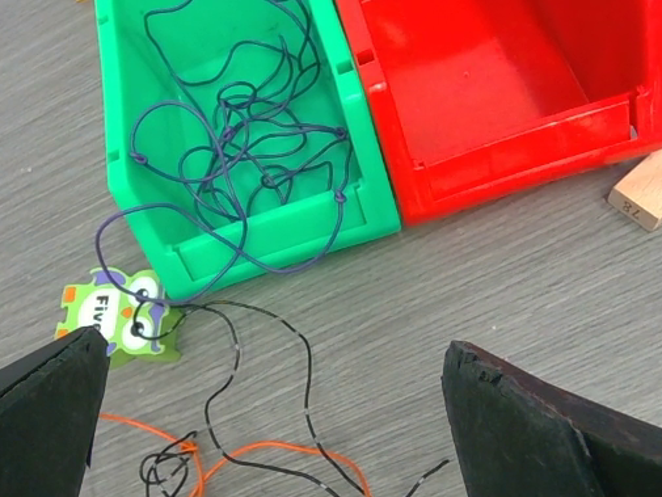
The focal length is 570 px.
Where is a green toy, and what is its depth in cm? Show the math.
Location: (98, 306)
Opposite edges: (117, 270), (117, 365)
Span in pixels = 365 − 270 = 95 px
Physical span ≈ 5.2 cm
Distance from the camera = focal length × physical span ÷ span in pixels = 570 × 5.2 ÷ 95 = 31.2 cm
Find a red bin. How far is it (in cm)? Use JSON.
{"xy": [515, 57], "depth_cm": 30.9}
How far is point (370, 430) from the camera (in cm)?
26.5
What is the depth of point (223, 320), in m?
0.307
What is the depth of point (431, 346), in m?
0.270
